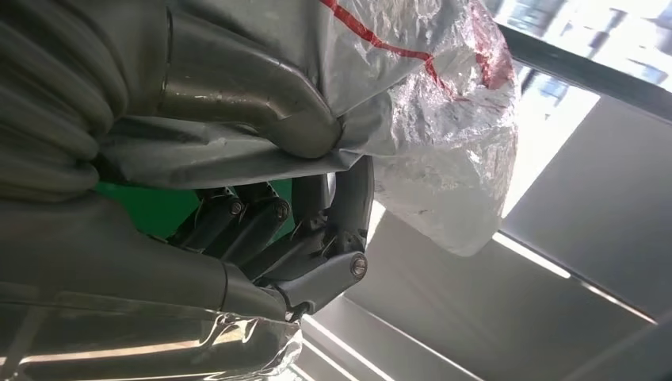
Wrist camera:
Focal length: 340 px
Would the surface at (x=559, y=279) be farther from the viewpoint than the surface at (x=651, y=141)? True or false? True
For this image, determine the depth of the surface at (x=659, y=280). (Unit: feet) Around 7.1ft
depth from camera for the surface at (x=658, y=217)
(Unit: feet) Around 6.8ft
